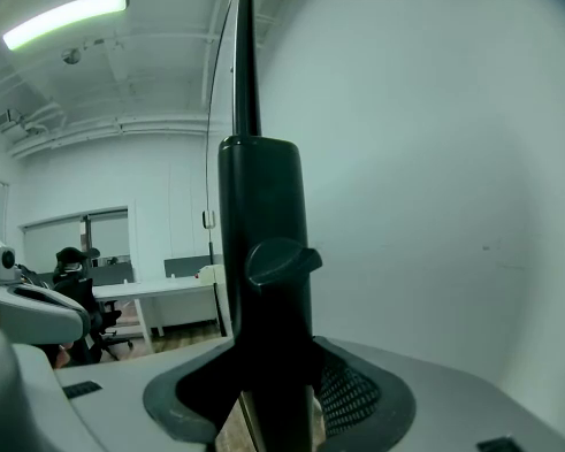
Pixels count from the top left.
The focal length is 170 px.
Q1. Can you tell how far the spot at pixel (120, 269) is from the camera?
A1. 168 centimetres.

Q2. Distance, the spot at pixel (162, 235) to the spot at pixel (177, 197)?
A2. 56 centimetres.

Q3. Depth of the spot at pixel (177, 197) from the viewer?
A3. 218 centimetres.

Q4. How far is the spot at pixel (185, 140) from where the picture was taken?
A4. 231 centimetres.

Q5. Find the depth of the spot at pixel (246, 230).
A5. 8 centimetres.

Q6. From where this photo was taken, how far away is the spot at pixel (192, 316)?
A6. 201 centimetres.

